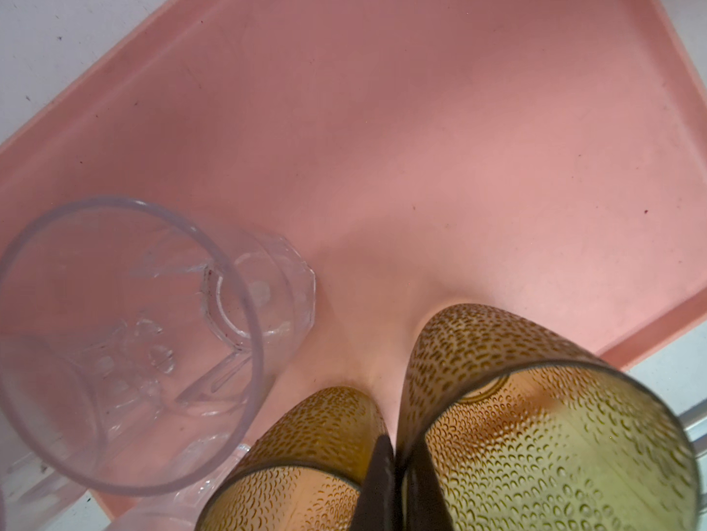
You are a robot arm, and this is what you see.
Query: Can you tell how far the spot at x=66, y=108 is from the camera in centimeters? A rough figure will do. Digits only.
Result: 20
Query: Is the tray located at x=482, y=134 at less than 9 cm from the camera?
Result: nope
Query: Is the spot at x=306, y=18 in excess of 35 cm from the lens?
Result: nope
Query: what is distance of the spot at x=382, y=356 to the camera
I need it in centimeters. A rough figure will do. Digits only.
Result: 18
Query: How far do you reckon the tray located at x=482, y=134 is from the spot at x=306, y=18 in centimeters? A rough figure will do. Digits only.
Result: 11
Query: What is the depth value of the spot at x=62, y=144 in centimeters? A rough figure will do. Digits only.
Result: 20
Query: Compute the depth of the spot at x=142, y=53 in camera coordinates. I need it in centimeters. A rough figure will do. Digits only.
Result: 19
